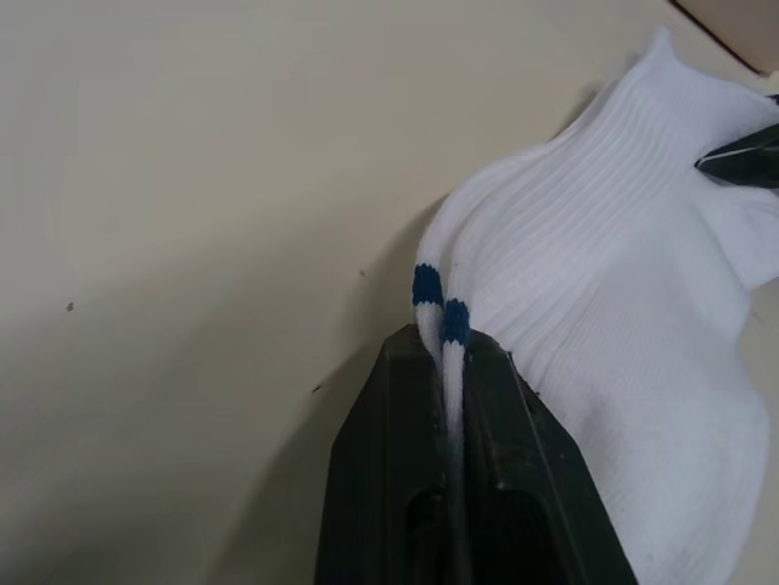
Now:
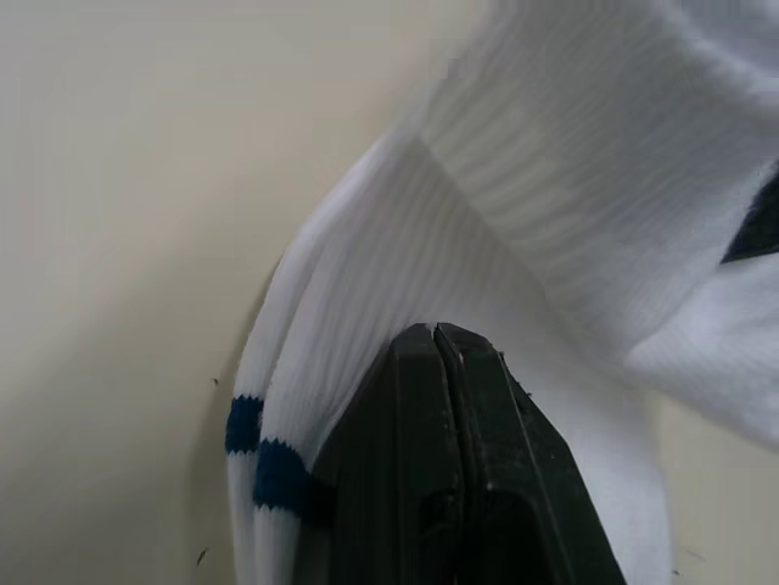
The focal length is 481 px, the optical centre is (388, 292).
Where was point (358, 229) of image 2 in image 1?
[513, 192]
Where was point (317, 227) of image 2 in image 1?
[481, 179]
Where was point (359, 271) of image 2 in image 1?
[506, 222]
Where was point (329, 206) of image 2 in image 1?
[494, 168]
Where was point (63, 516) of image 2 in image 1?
[230, 309]
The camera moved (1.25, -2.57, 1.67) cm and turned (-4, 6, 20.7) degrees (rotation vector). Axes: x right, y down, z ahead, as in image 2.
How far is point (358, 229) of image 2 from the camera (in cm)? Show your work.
Match in image 1: (513, 192)
Lens distortion: small
With the camera's turn undone = (513, 192) rotated by (4, -6, -20.7) degrees = (414, 130)
Shift in y = 130 − 229 = -99 px
Pixels from centre = 130 − 292 = -162 px
Depth = (focal length × move down − pixels from centre × move ahead) / shift = (481 × (-2.57) − (-162) × 1.67) / (-99) = (-1236.17 − (-270.54)) / (-99) = -965.63 / (-99) = 9.8 cm
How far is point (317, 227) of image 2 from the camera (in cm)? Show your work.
Match in image 1: (481, 179)
Lens distortion: small
With the camera's turn undone = (481, 179) rotated by (4, -6, -20.7) degrees = (380, 128)
Shift in y = 128 − 227 = -99 px
Pixels from centre = 128 − 292 = -164 px
Depth = (focal length × move down − pixels from centre × move ahead) / shift = (481 × (-2.57) − (-164) × 1.67) / (-99) = (-1236.17 − (-273.88)) / (-99) = -962.29 / (-99) = 9.7 cm
